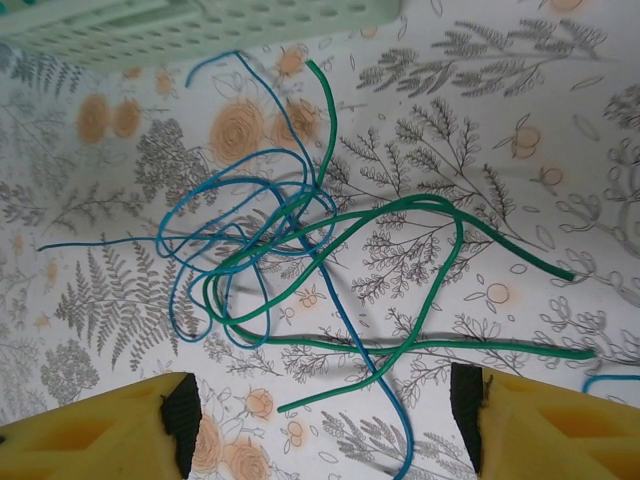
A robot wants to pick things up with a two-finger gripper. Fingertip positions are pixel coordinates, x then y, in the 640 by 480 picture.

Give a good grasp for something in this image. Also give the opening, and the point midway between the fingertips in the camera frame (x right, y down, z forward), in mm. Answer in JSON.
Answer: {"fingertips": [[309, 102], [351, 72]], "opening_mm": 27, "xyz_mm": [4, -81, 209]}

